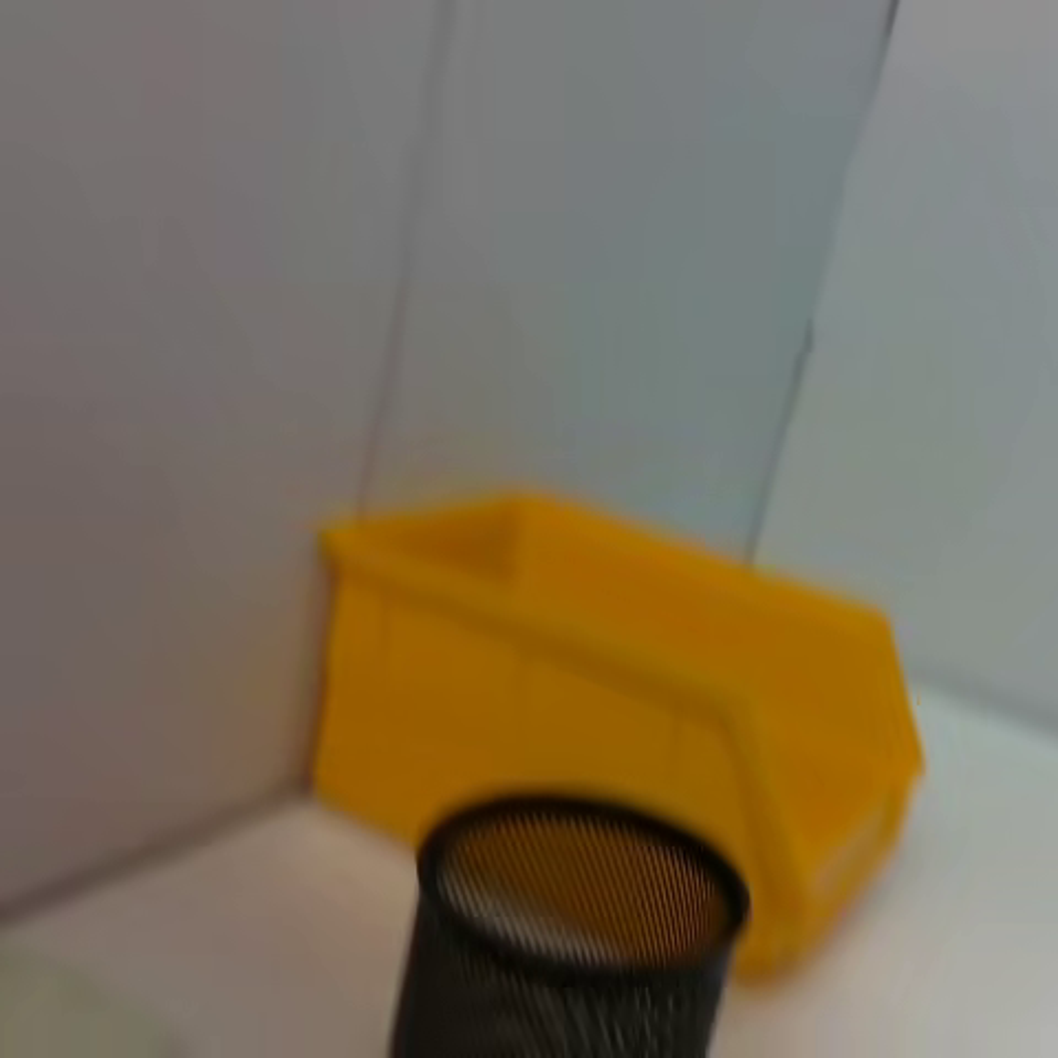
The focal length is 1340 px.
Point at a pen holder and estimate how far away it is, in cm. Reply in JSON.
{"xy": [574, 924], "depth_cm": 37.4}
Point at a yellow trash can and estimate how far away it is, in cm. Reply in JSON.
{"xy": [618, 706], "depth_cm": 45.9}
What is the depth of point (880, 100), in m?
0.81
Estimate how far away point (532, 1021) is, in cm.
29.6
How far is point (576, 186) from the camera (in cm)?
57.8
